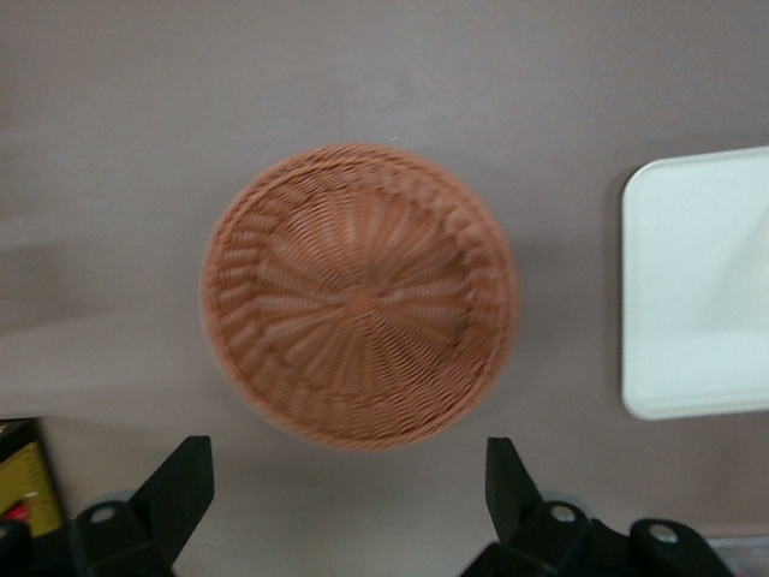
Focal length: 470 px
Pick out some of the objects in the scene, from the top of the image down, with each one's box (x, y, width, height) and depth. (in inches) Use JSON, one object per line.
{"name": "brown wicker basket", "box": [203, 144, 315, 306], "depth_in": 18.5}
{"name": "white plastic tray", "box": [622, 147, 147, 273], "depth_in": 17.8}
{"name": "black and yellow box", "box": [0, 418, 65, 119], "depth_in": 20.6}

